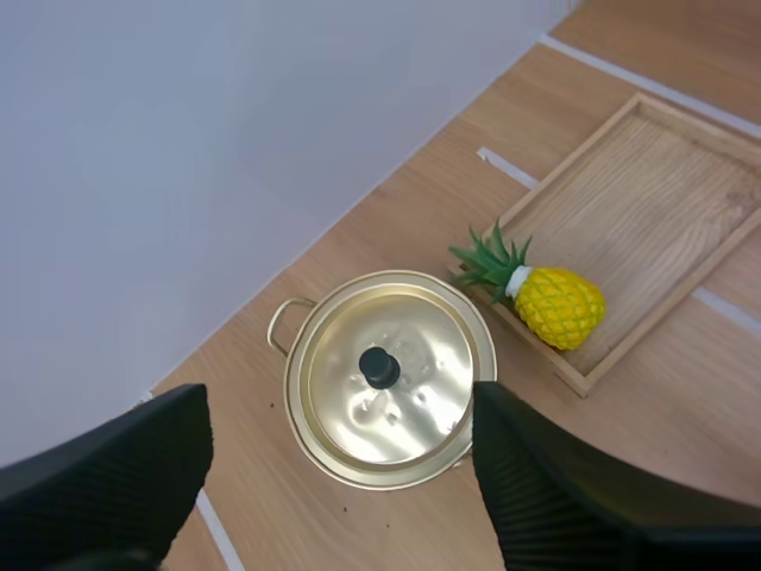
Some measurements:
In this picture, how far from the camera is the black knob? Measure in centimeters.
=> 33
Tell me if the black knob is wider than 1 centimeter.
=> yes
